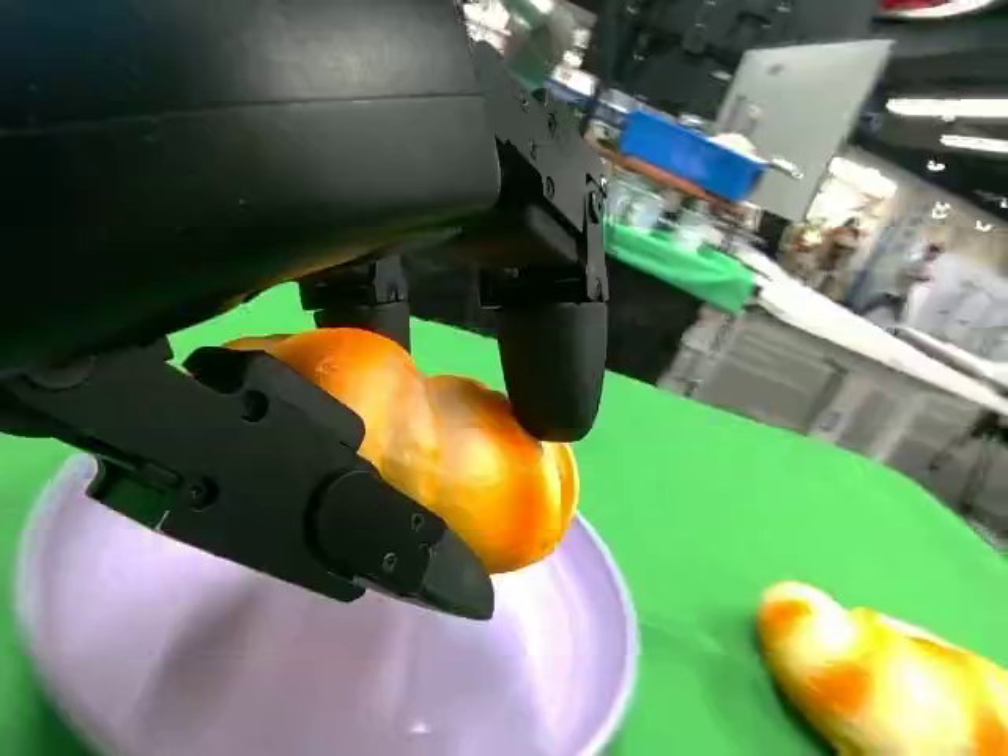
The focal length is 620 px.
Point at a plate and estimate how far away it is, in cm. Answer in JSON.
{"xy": [315, 679], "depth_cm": 18.6}
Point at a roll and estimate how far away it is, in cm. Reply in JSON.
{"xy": [859, 679], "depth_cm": 23.5}
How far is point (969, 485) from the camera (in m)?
3.217
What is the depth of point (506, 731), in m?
0.192
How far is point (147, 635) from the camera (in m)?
0.177
